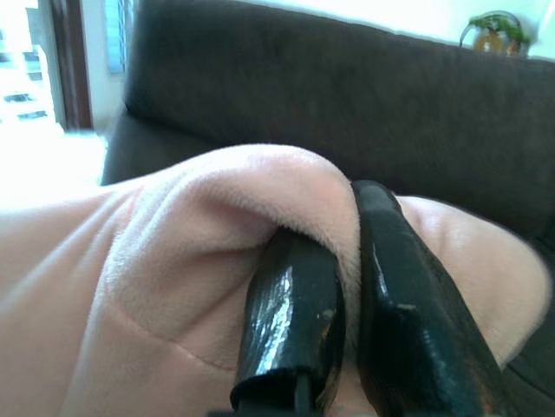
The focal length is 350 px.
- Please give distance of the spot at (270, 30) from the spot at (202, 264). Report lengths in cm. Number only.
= 44.3
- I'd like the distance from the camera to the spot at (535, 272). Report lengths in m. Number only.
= 0.081
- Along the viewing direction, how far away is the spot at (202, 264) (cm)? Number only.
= 7.0
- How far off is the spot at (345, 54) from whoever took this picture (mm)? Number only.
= 429
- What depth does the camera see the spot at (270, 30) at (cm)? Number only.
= 44.8
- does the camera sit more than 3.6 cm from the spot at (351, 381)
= Yes
